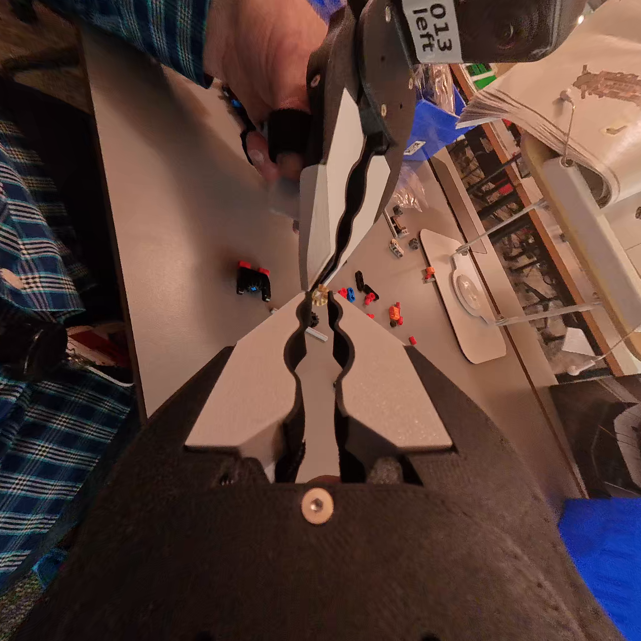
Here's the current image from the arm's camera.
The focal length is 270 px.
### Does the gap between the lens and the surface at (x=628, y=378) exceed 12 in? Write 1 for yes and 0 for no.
1

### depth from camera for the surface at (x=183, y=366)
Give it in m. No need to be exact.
0.16 m from the camera.

